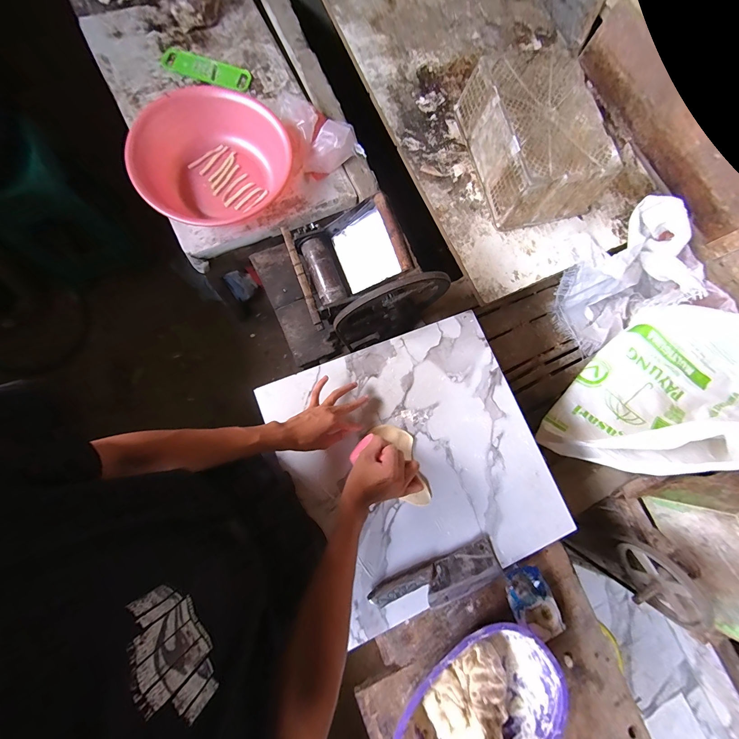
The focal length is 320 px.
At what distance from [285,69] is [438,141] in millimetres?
576

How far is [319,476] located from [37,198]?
138.1 cm

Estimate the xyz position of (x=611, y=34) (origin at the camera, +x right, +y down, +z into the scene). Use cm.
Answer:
(81.0, -112.1, 108.4)

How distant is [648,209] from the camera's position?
1000 millimetres

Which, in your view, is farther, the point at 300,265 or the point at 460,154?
the point at 460,154

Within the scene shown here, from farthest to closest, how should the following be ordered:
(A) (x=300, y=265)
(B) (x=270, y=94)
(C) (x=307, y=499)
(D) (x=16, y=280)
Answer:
(D) (x=16, y=280), (B) (x=270, y=94), (A) (x=300, y=265), (C) (x=307, y=499)

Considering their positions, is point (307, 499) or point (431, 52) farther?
point (431, 52)

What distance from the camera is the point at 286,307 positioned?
0.912 metres

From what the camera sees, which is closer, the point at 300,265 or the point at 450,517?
the point at 450,517

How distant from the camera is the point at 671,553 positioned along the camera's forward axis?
0.823 m

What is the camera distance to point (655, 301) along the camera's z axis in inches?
42.84

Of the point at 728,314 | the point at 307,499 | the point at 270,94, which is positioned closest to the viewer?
the point at 307,499

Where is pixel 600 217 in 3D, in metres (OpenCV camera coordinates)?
(0.768, -0.506, 1.074)

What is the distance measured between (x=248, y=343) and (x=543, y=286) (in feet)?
4.076

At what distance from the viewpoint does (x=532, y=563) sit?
63.7 cm

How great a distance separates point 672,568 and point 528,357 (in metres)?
0.653

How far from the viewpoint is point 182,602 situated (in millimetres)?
261

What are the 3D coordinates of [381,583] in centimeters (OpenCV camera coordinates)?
(2.2, 38.6, 58.4)

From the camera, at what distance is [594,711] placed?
606 millimetres

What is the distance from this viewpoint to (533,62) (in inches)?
38.29

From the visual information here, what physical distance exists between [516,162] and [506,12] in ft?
2.617

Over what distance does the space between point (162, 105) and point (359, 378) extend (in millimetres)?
951

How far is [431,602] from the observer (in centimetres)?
59.1
